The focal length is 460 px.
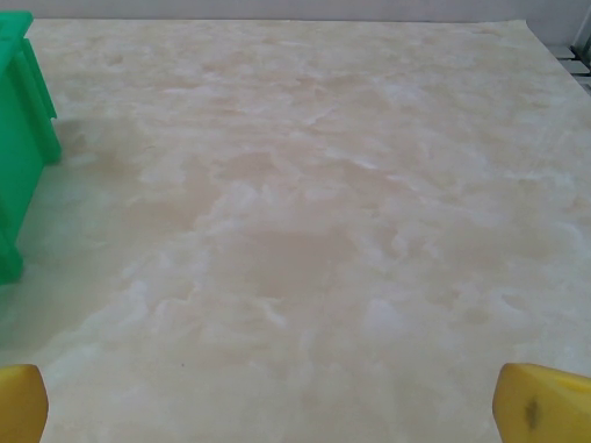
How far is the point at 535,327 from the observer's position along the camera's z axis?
0.208 meters

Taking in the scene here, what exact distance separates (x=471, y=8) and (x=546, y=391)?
436 millimetres

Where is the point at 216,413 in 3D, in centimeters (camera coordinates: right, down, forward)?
(-3.0, 7.4, 17.4)

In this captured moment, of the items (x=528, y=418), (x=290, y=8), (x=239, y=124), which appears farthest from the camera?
(x=290, y=8)

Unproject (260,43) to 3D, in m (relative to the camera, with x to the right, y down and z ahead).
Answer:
(-0.031, -0.154, 0.393)

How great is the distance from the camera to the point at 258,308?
0.682 feet

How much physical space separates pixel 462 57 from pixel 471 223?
202 mm

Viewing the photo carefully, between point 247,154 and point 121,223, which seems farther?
point 247,154

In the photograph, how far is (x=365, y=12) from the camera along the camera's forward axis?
43.0 centimetres

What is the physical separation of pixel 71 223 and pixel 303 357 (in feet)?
0.470

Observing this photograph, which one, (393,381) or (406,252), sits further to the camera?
(406,252)

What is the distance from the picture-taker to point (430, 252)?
23.7 centimetres

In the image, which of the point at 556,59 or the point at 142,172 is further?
the point at 556,59

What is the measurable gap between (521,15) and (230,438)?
0.453 m

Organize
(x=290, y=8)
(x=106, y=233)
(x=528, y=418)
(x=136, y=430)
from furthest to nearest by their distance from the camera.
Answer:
(x=290, y=8) → (x=106, y=233) → (x=136, y=430) → (x=528, y=418)

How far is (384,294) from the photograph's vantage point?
8.55 inches

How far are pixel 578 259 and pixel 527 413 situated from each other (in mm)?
182

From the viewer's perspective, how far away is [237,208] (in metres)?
0.253

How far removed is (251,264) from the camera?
226mm

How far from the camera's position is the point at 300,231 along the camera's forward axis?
242 millimetres

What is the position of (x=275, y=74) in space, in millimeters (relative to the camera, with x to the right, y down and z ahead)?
(-16, -115, 356)

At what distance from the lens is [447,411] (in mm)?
180

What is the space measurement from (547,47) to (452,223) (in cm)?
30.4
